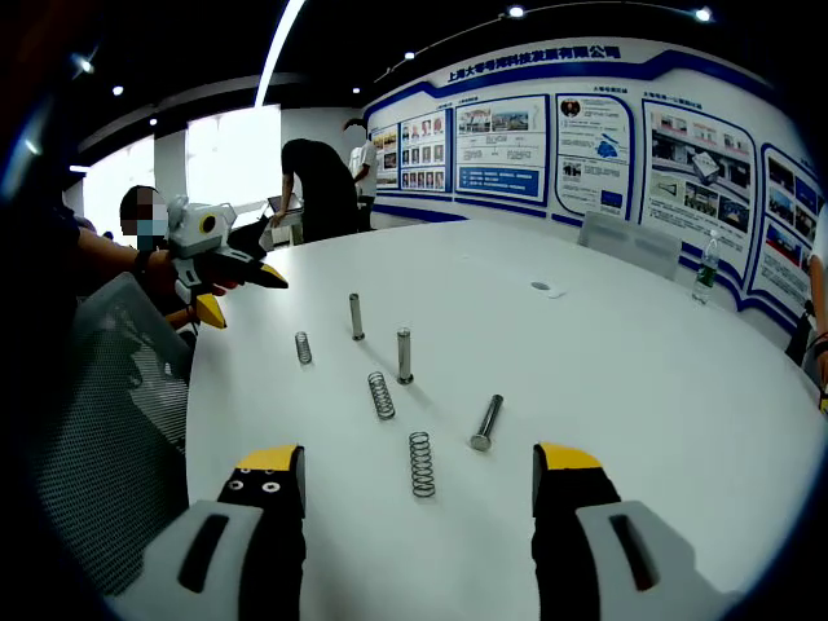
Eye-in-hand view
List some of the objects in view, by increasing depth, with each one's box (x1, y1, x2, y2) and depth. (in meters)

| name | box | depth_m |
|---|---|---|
| metal pin | [470, 395, 503, 452] | 0.193 |
| metal spring | [409, 432, 436, 498] | 0.195 |
| metal spring | [367, 371, 395, 420] | 0.236 |
| metal pin | [397, 327, 414, 384] | 0.266 |
| metal spring | [295, 331, 312, 365] | 0.309 |
| metal pin | [349, 292, 365, 342] | 0.333 |
| gray mesh chair | [578, 212, 682, 279] | 0.888 |

